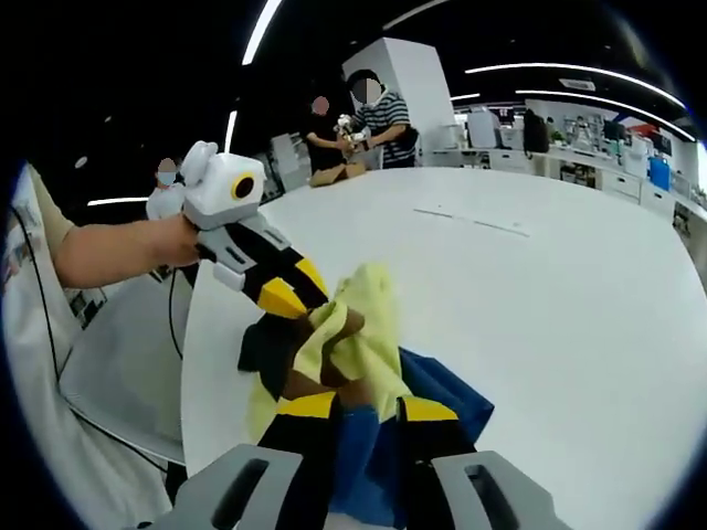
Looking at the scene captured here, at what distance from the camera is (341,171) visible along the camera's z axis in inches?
53.41

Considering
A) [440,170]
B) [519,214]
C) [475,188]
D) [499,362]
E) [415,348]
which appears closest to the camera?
[499,362]

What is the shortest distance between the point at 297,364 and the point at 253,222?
169mm

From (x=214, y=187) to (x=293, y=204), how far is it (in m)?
0.99

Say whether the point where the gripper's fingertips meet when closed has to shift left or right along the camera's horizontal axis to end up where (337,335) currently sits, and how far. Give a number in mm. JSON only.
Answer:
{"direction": "left", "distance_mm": 28}

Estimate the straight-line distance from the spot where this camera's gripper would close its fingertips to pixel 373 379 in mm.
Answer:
17

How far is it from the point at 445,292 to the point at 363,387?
17.2 centimetres

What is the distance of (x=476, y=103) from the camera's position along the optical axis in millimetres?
3719

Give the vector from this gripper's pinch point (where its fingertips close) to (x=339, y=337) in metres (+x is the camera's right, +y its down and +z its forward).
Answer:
(-0.027, -0.016, 0.040)

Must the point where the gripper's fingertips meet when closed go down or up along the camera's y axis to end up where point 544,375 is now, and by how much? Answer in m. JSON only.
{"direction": "down", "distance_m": 0.020}

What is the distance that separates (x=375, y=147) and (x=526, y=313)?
1.56m

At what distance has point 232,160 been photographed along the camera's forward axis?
6.78 inches

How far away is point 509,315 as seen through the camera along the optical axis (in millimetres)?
205

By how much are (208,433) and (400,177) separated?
3.545 ft

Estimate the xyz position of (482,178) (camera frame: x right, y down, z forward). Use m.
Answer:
(0.428, -0.374, 0.690)

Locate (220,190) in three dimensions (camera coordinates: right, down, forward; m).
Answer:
(-0.125, -0.083, 0.170)

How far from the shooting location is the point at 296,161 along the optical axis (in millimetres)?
4743

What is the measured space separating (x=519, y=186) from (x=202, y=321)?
0.88 metres

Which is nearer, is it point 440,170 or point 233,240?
point 233,240

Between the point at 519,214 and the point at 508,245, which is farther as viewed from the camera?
the point at 519,214

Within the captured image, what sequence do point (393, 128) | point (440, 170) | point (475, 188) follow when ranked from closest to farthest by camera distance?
point (475, 188), point (440, 170), point (393, 128)

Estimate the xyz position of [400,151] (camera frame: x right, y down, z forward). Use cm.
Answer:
(28.5, -96.0, 149.3)

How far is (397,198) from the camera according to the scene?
659 mm

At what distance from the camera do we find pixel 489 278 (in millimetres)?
259

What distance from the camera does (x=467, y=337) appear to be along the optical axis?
20.1cm

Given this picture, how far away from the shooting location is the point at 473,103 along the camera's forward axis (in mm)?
3768

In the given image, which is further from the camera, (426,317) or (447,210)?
(447,210)
